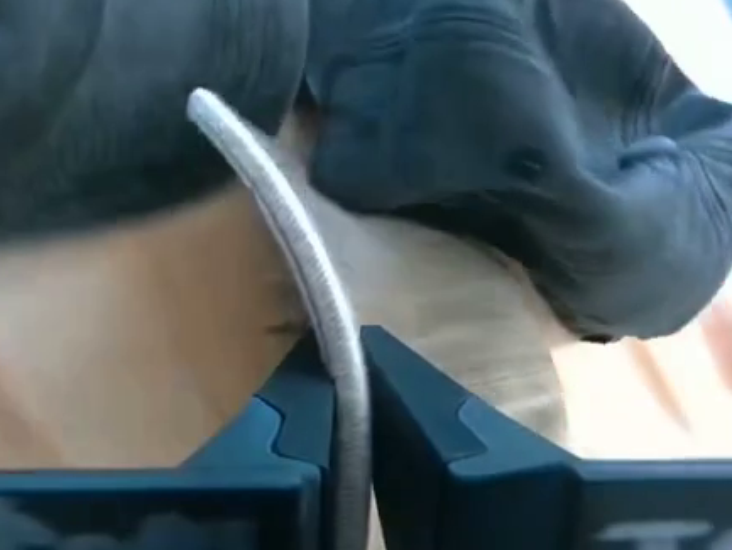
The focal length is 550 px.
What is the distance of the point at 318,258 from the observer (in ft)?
0.28

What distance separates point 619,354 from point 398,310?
159 mm

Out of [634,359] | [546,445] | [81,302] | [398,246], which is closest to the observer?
[546,445]

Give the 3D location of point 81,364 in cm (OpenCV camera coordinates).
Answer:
(-9.2, 2.9, 16.8)

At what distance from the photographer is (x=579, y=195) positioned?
0.19m

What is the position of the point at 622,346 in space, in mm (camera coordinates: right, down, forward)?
(137, 38, 311)

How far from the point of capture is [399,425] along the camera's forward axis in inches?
2.95

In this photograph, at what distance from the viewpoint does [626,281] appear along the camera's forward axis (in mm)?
226

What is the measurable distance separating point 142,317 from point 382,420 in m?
0.13

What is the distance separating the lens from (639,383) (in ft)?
1.03

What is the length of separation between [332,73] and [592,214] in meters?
0.10

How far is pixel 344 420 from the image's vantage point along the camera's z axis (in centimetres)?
8.1

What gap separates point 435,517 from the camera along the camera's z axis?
65 millimetres

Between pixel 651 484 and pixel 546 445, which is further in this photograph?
pixel 546 445

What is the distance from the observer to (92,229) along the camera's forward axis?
0.18m

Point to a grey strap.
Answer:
(279,229)

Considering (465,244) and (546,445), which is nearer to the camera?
(546,445)

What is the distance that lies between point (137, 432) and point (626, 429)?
24.5 cm
